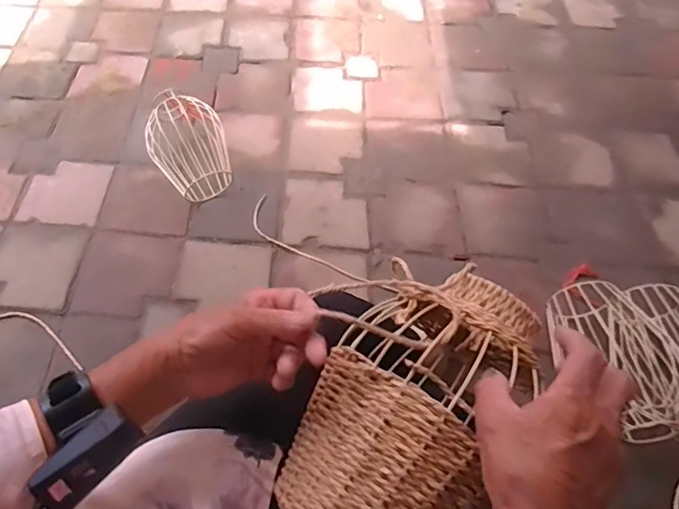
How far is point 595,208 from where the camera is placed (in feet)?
4.163

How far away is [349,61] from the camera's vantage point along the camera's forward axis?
4.701 ft

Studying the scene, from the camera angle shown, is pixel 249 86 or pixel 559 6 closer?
pixel 249 86

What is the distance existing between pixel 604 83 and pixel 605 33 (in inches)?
9.35

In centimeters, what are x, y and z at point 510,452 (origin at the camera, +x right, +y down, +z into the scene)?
(10.2, 12.2, 33.4)

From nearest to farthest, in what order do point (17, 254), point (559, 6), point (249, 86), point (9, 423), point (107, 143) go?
point (9, 423), point (17, 254), point (107, 143), point (249, 86), point (559, 6)

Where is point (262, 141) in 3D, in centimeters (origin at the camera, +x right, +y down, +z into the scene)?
(-20.5, -29.2, 122.7)

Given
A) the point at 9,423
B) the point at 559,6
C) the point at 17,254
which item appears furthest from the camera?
the point at 559,6

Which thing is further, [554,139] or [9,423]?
[554,139]

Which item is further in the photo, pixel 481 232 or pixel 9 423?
pixel 481 232

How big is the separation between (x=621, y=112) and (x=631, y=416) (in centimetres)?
89.2

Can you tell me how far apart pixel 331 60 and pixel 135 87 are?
0.571 m

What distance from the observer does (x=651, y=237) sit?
4.109ft

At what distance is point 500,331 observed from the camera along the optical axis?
0.415m

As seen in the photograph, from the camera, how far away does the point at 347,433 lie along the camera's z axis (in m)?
0.385

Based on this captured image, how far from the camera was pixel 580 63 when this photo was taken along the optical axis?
1.552 m

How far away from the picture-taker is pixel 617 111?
145.7 cm

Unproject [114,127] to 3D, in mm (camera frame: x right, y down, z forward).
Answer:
(-591, -335, 1179)

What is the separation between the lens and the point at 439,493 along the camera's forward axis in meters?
0.371

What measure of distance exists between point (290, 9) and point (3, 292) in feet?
3.886

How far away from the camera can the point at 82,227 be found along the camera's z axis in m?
1.007

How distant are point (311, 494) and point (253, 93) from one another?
114.8 centimetres

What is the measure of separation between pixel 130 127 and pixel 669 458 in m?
1.297
